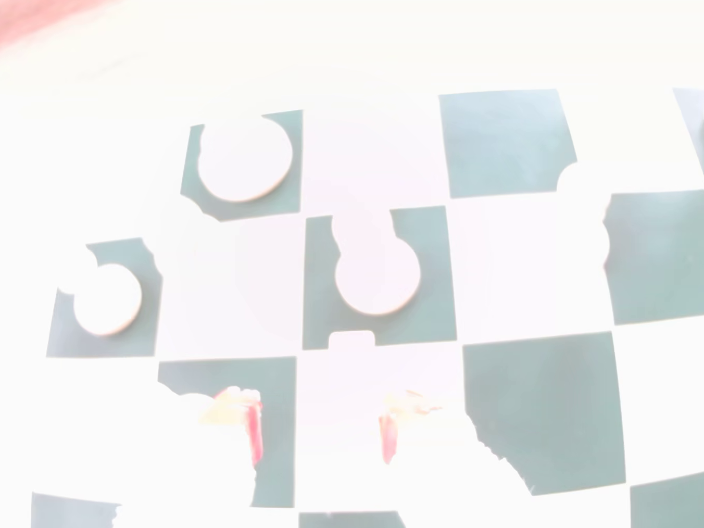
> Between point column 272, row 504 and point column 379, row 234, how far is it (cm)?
The distance is about 6.3cm.
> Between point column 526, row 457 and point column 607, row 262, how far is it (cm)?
The distance is about 5.1cm.
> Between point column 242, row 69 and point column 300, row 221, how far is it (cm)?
The distance is about 6.2cm.
